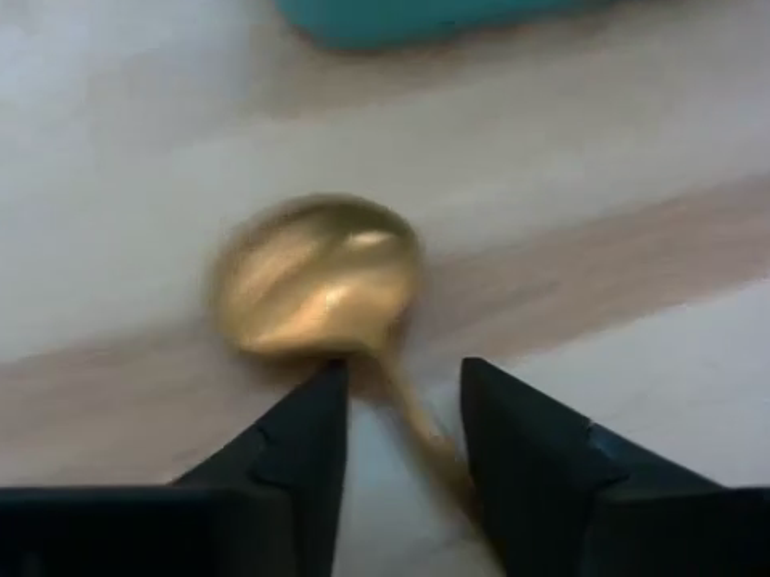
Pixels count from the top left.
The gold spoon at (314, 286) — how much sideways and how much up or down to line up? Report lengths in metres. left by 0.019, up by 0.021
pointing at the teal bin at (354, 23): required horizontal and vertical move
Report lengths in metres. left by 0.011, up by 0.077
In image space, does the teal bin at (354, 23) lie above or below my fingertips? above
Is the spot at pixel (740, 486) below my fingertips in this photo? yes
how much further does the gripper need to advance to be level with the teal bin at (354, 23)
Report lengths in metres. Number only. 0.064
